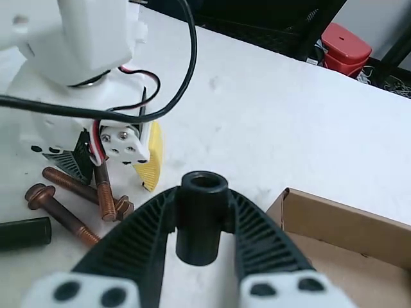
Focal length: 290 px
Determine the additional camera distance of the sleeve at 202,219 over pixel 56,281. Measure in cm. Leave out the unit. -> 4.6
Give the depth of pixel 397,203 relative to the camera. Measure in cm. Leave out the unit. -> 32.7
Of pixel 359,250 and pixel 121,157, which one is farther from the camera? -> pixel 359,250
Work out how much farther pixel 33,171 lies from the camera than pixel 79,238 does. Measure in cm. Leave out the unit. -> 3.2
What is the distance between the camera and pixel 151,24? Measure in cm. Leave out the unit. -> 44.6
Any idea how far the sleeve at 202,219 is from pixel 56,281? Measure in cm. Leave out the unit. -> 5.9
